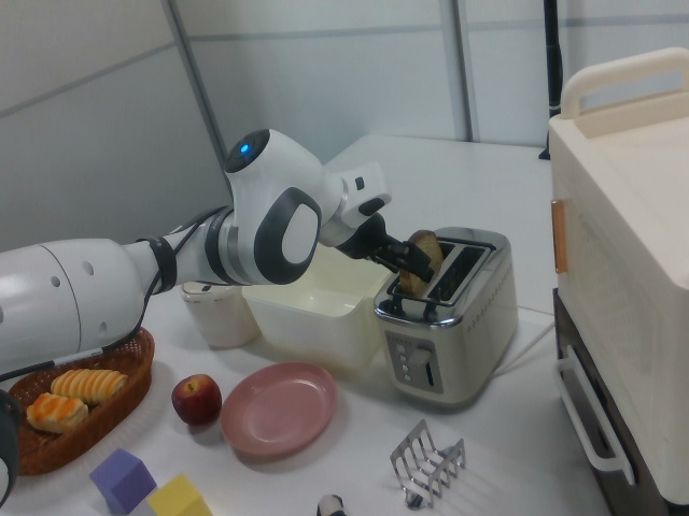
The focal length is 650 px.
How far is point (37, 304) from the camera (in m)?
0.539
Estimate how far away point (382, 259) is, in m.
0.911
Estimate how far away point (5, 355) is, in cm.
52.8
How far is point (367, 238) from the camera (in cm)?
86.4
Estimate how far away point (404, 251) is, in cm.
87.8
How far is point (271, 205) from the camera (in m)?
0.740
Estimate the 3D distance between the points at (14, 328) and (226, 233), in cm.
28.0
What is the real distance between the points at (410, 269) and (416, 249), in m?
0.048
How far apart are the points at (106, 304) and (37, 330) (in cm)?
5.9
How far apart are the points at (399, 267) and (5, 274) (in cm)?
52.1
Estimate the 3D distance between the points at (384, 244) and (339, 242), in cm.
7.3
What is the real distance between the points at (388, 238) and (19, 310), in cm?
48.6
